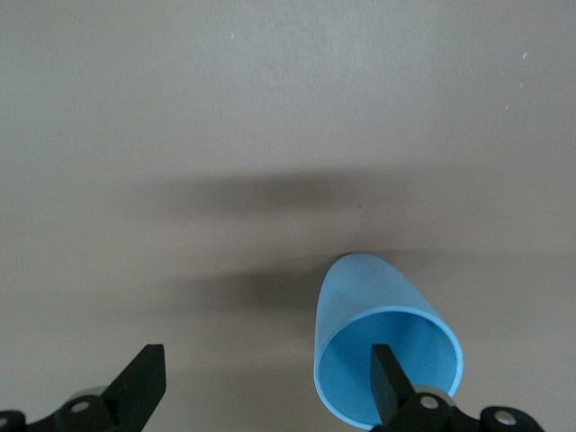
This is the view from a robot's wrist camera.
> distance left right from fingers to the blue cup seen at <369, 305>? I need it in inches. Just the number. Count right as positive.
2.0
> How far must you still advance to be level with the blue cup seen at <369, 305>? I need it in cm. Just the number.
2.0
